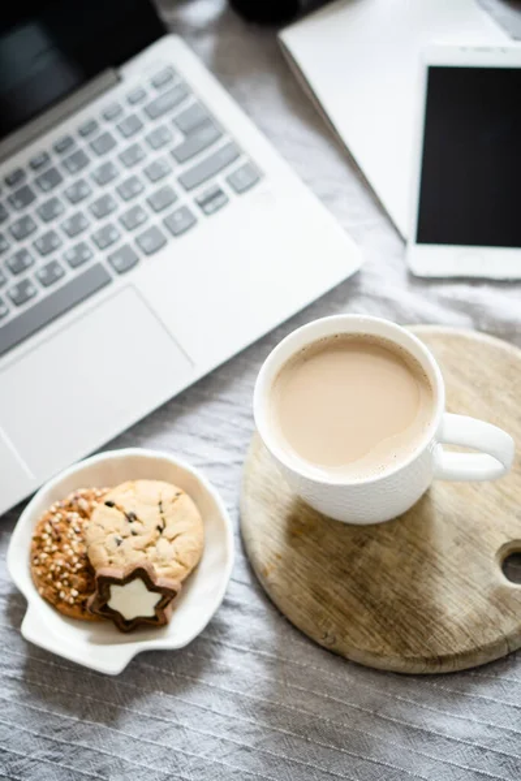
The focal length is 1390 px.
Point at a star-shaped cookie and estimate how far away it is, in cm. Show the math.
Pixel: (133, 596)
Endpoints: (93, 594), (173, 599)
Size in pixels = √((173 - 93)² + (599 - 594)²) = 80 px
Actual size ≈ 4.1 cm
Distance from the camera = focal length · actual size / size in pixels = 1390 · 4.1 / 80 = 71.2 cm
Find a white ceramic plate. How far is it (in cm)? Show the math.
Pixel: (104, 634)
Endpoints: (50, 650), (201, 475)
Size in pixels = √((201 - 50)² + (650 - 475)²) = 231 px
Actual size ≈ 12.2 cm
Distance from the camera = focal length · actual size / size in pixels = 1390 · 12.2 / 231 = 73.4 cm
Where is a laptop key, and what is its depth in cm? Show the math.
Pixel: (210, 167)
Endpoints: (183, 185), (237, 147)
Size in pixels = √((237 - 183)² + (185 - 147)²) = 66 px
Actual size ≈ 3.9 cm
Distance from the camera = focal length · actual size / size in pixels = 1390 · 3.9 / 66 = 82.1 cm
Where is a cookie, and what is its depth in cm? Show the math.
Pixel: (65, 553)
Endpoints: (63, 613), (70, 493)
Size in pixels = √((70 - 63)² + (613 - 493)²) = 120 px
Actual size ≈ 6.4 cm
Distance from the camera = focal length · actual size / size in pixels = 1390 · 6.4 / 120 = 74.1 cm
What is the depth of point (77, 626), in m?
0.735
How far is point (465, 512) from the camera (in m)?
0.725
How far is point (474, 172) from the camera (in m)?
0.768
